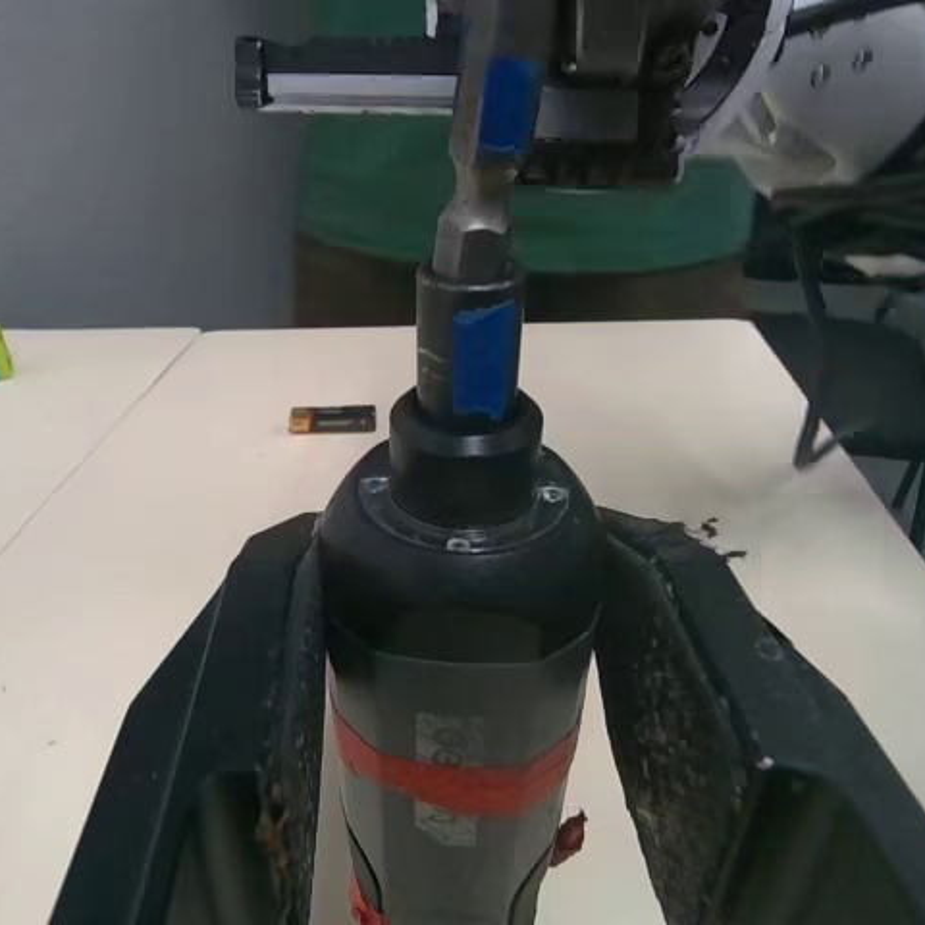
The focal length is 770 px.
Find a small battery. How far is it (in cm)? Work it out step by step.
Position in the image: (330, 417)
Endpoints: (289, 422), (376, 418)
Apparent span = sqrt((376 - 289)^2 + (422 - 418)^2) = 87 px
Real span: about 5.0 cm
Distance from the camera = focal length * real span / apparent span = 770 * 5.0 / 87 = 44.3 cm
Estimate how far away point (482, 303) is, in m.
0.07
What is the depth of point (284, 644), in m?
0.07
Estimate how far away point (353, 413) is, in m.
0.44
